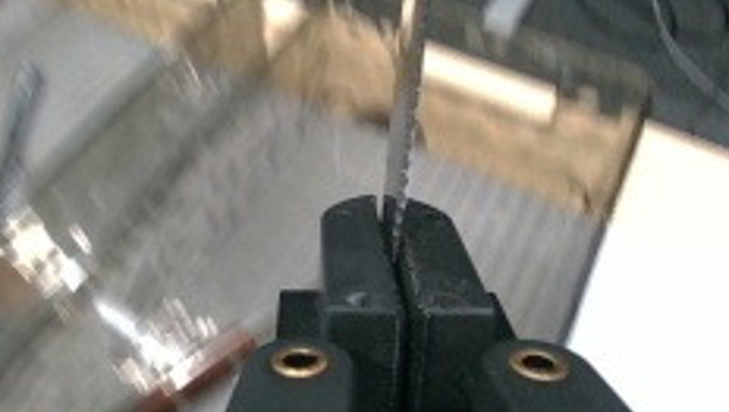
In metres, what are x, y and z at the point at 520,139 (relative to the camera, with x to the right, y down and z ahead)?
(0.077, -0.033, 0.347)

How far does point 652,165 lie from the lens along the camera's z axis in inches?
14.55

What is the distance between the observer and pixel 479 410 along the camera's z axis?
7.0 cm

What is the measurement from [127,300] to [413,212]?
23.3 centimetres

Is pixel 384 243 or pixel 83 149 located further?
pixel 83 149

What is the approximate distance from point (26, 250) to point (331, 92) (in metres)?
0.18

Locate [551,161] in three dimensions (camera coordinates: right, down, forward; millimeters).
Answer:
(92, -22, 347)

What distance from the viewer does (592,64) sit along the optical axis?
0.30 meters

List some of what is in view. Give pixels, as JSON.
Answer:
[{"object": "thin serrated knife", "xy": [410, 92]}]

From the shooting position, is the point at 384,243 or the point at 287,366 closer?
the point at 287,366

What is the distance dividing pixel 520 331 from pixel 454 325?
0.24 meters

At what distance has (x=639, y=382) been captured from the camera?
297mm

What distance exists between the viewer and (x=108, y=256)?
12.04 inches

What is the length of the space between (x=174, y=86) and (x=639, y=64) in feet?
4.34

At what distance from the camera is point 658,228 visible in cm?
34.5

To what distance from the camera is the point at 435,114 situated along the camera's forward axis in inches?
14.03

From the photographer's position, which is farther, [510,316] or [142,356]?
[510,316]

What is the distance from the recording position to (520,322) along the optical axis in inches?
12.12
